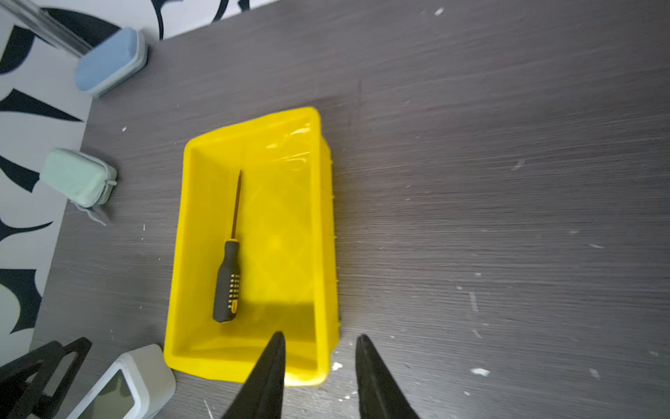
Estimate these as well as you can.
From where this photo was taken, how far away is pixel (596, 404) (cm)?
18.5 centimetres.
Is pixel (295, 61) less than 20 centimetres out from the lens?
Nope.
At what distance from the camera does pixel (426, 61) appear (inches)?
11.2 inches.
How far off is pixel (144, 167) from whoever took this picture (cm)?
44.5 centimetres.
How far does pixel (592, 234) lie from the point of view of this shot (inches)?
8.0 inches.
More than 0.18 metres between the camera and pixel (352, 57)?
Yep.
